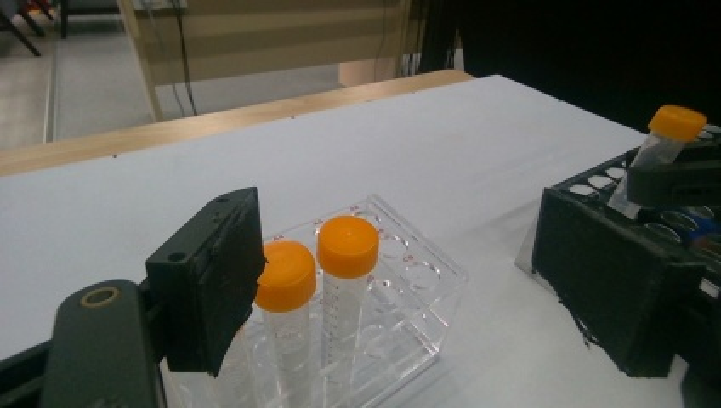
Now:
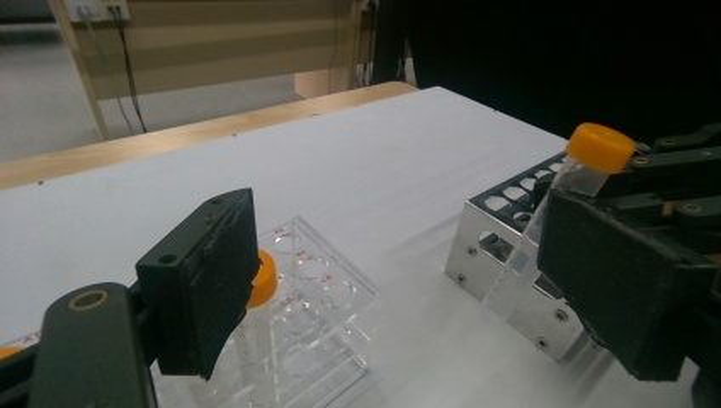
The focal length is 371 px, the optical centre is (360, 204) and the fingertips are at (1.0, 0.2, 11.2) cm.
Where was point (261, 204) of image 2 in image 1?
[322, 185]
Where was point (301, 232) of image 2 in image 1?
[378, 210]
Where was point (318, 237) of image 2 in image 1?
[397, 216]
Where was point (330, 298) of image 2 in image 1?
[413, 278]
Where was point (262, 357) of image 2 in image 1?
[348, 334]
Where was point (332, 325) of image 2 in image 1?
[417, 306]
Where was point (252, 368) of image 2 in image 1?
[337, 343]
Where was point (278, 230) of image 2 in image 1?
[353, 207]
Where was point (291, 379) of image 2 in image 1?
[369, 361]
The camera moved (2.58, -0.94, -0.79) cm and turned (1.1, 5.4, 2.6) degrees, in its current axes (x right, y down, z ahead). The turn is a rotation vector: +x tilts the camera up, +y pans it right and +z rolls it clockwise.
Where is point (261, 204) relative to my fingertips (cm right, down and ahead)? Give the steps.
Same point in image 1: (322, 185)
Lens distortion: small
Without the rotation = (322, 185) rotated by (-1.1, -5.4, -2.6) degrees = (286, 194)
Parallax in x = 286 - 261 = 25 px
Pixels from centre = 286 - 360 = -74 px
Depth = (focal length * move right - pixels from centre * move ahead) / parallax = (371 * 2.58 - (-74) * (-0.79)) / 25 = (957.18 - 58.46) / 25 = 898.72 / 25 = 35.9 cm
Right of the camera = (x - centre x) * depth / focal length = (261 - 360) * 35.9 / 371 = -9.6 cm
Down from the camera = (y - centre y) * depth / focal length = (204 - 204) * 35.9 / 371 = 0.0 cm
Offset = (right, down, depth) - fingertips = (-9.6, 0.0, 35.9) - (1.0, 0.2, 11.2) = (-10.6, -0.2, 24.7) cm
Between the fingers? no
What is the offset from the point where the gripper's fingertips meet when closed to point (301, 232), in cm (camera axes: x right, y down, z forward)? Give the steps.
Same point in image 1: (378, 210)
Lens distortion: small
Without the rotation = (378, 210) rotated by (-1.1, -5.4, -2.6) degrees = (343, 217)
Parallax in x = 343 - 301 = 42 px
Pixels from centre = 343 - 360 = -17 px
Depth = (focal length * move right - pixels from centre * move ahead) / parallax = (371 * 2.58 - (-17) * (-0.79)) / 42 = (957.18 - 13.43) / 42 = 943.75 / 42 = 22.5 cm
Right of the camera = (x - centre x) * depth / focal length = (301 - 360) * 22.5 / 371 = -3.6 cm
Down from the camera = (y - centre y) * depth / focal length = (232 - 204) * 22.5 / 371 = 1.7 cm
Offset = (right, down, depth) - fingertips = (-3.6, 1.7, 22.5) - (1.0, 0.2, 11.2) = (-4.6, 1.5, 11.3) cm
Between the fingers? no
